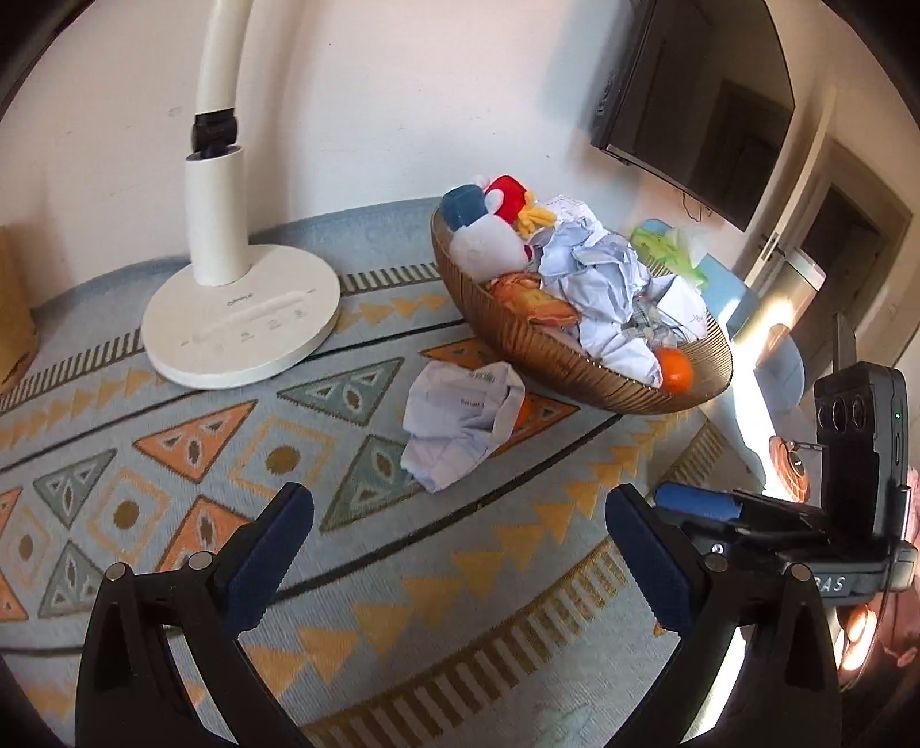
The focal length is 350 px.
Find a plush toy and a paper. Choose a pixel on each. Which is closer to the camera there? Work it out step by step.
Plush toy: at (487, 248), depth ≈ 23.9 cm
Paper: at (461, 413), depth ≈ 17.7 cm
Comparison: 17.7 < 23.9
Closer: paper
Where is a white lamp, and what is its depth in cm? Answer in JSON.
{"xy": [244, 312], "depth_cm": 20.6}
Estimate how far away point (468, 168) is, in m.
0.359
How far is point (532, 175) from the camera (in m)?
0.411
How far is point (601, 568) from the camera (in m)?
0.164
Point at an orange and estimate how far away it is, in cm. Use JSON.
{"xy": [675, 365], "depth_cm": 21.7}
